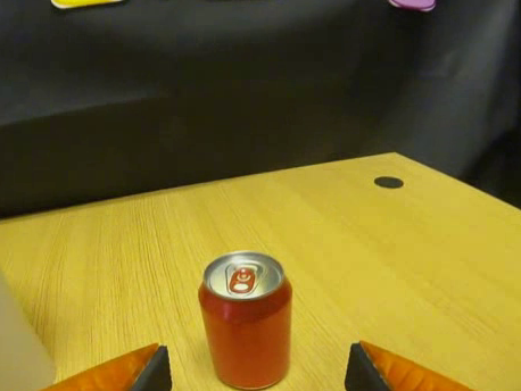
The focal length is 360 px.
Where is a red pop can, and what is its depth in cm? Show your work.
Position in the image: (246, 292)
Opposite edges: (204, 320), (289, 320)
Size in pixels = 289 − 204 = 85 px
True size ≈ 5.2 cm
Depth = focal length × true size / size in pixels = 360 × 5.2 / 85 = 22.0 cm
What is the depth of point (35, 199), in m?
0.485
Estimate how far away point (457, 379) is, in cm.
22.6
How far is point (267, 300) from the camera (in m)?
0.203
